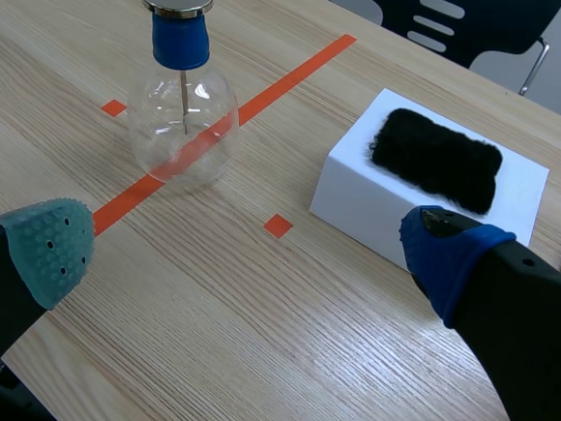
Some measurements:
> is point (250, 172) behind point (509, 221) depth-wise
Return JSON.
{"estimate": true}
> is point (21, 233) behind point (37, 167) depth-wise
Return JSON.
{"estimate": false}
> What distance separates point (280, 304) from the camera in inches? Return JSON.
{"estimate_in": 11.6}
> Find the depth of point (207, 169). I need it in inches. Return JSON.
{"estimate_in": 13.1}
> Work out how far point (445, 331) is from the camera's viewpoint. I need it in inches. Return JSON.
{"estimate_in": 11.8}
